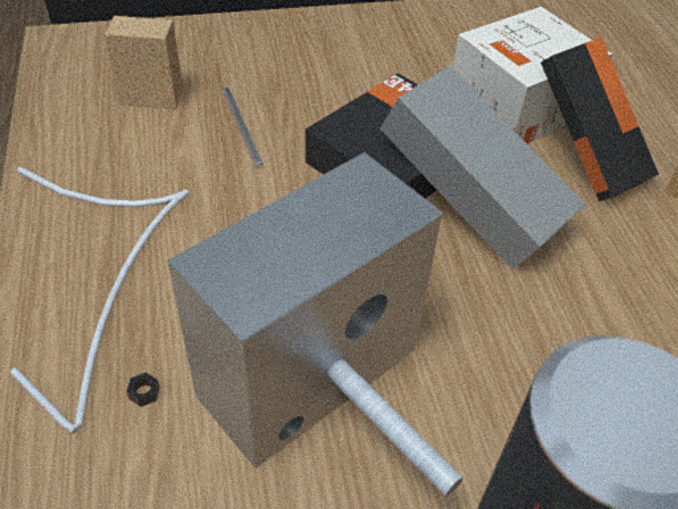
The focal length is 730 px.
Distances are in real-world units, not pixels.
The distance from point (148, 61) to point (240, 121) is 7 cm.
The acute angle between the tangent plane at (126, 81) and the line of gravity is 0°.
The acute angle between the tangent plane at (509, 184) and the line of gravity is 69°.
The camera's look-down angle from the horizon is 48°.
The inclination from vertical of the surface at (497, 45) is 90°.
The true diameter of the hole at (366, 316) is 2 cm.
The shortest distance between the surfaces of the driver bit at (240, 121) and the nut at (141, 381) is 15 cm.
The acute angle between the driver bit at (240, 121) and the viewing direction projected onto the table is 22°.
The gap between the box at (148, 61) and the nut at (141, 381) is 21 cm.
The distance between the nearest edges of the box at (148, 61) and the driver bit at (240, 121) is 3 cm.
